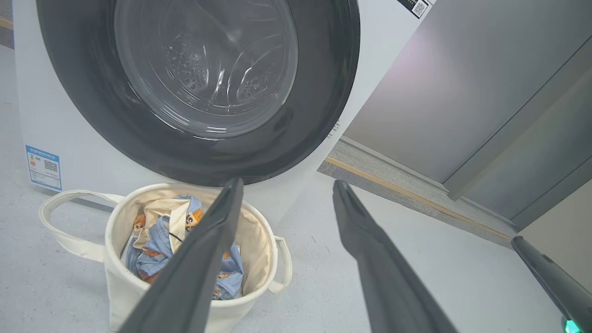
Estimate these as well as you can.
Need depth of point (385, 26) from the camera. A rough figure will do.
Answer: 366 mm
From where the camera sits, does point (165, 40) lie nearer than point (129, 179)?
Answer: yes
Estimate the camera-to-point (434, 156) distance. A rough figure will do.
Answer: 1580 mm
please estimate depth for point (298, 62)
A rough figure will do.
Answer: 368 mm
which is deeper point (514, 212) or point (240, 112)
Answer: point (514, 212)
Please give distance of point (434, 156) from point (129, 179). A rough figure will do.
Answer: 1743 mm
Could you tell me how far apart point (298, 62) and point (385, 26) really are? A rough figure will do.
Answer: 157 mm
